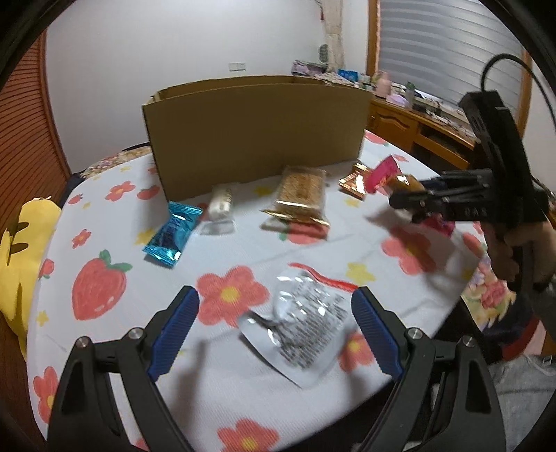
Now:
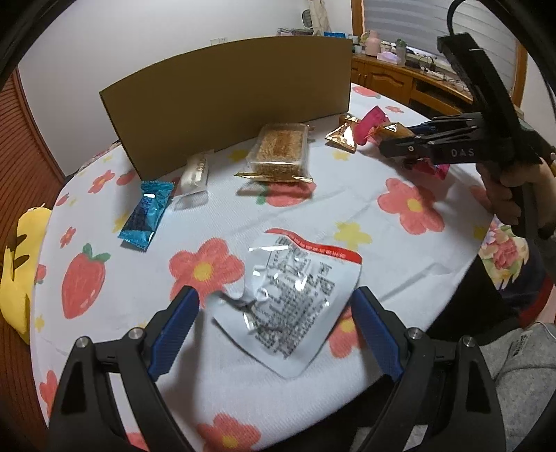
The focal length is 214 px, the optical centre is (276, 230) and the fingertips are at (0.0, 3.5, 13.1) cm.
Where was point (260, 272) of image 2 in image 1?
[286, 298]
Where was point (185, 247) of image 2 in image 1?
[212, 270]
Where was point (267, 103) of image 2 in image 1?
[291, 145]
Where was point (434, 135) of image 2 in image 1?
[447, 192]
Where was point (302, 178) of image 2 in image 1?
[319, 220]
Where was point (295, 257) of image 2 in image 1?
[316, 288]
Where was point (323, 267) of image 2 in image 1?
[337, 298]
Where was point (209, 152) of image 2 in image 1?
[235, 184]
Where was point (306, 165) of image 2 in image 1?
[323, 209]
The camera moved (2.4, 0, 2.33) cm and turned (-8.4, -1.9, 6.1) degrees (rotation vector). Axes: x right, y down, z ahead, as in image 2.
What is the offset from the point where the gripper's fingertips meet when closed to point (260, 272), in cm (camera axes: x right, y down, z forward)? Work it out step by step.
Same point in image 1: (286, 298)
Lens distortion: small
Without the rotation = (286, 298) rotated by (8.4, 1.9, -6.1) degrees = (298, 263)
Shift in x = 298 - 260 = 38 px
Pixels from centre = 298 - 276 = 22 px
Depth = (focal length × move right - pixels from centre × move ahead) / shift = (214 × 2.4 - 22 × 2.33) / 38 = (513.6 - 51.26) / 38 = 462.34 / 38 = 12.2 cm
Right of the camera = (x - centre x) × depth / focal length = (260 - 276) × 12.2 / 214 = -0.9 cm
Down from the camera = (y - centre y) × depth / focal length = (272 - 230) × 12.2 / 214 = 2.4 cm
Offset = (right, down, depth) - fingertips = (-0.9, 2.4, 12.2) - (0.0, 3.5, 13.1) = (-0.9, -1.1, -0.9) cm
Is that point where the fingertips would close? maybe
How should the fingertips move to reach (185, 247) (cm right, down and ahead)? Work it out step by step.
Same point in image 1: (212, 270)
Lens distortion: too large to triangulate
Depth ≈ 15.0 cm
Right of the camera ≈ -6.8 cm
Down from the camera ≈ 1.2 cm
Offset = (right, down, depth) - fingertips = (-6.8, 1.2, 15.0) - (0.0, 3.5, 13.1) = (-6.8, -2.3, 1.9) cm
Is that point where the fingertips would close? no
